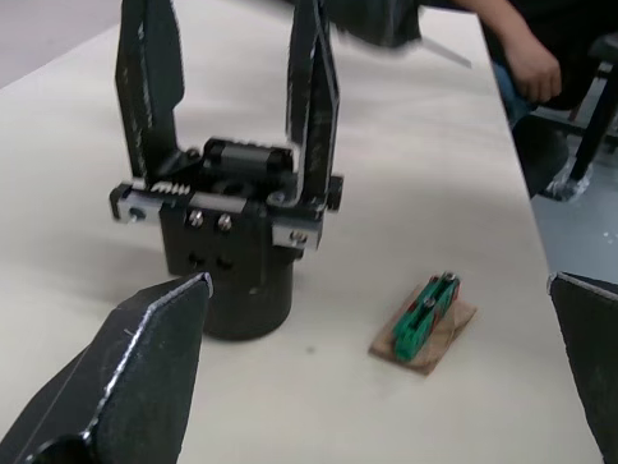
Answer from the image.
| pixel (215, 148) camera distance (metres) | 0.206 |
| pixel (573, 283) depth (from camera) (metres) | 0.088 |
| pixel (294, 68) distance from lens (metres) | 0.155 |
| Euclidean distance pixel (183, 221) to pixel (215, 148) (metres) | 0.045 |
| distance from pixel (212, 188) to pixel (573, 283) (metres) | 0.140 |
